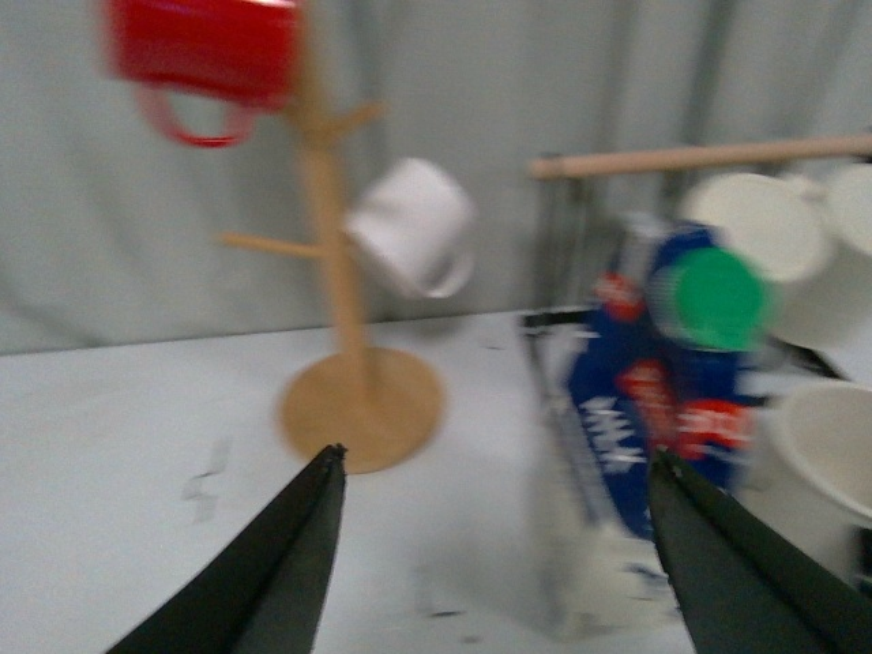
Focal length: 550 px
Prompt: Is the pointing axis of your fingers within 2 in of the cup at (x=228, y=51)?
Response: nope

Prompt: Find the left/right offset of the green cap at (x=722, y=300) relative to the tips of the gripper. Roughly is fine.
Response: 8 cm to the right

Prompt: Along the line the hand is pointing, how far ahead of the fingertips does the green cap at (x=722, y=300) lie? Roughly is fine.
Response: roughly 8 cm

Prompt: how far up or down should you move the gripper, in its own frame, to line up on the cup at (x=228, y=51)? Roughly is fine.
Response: 6 cm up

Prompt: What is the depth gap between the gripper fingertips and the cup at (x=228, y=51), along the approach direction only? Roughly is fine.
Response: roughly 17 cm

